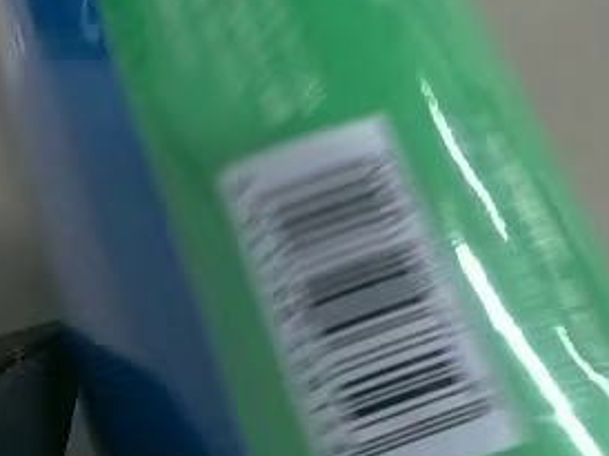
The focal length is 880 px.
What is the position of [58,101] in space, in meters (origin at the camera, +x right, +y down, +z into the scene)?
(-0.023, -0.012, 0.084)

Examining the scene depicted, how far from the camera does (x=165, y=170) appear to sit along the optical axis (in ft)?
0.24

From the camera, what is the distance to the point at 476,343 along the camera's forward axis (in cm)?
6.5

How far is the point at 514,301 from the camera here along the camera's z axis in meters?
0.07

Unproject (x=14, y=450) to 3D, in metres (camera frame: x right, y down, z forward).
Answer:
(-0.026, 0.020, 0.077)

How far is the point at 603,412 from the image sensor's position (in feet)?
0.21

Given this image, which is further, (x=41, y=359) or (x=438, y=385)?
(x=41, y=359)

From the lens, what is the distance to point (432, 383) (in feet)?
0.21

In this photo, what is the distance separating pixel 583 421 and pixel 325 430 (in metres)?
0.02

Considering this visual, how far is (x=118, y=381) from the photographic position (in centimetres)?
7.6

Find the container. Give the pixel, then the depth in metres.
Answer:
(332, 288), 0.068 metres

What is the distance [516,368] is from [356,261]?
0.048 ft

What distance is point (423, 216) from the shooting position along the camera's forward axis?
69 mm

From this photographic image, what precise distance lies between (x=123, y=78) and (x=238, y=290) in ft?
0.08

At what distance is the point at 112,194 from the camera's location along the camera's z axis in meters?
0.08
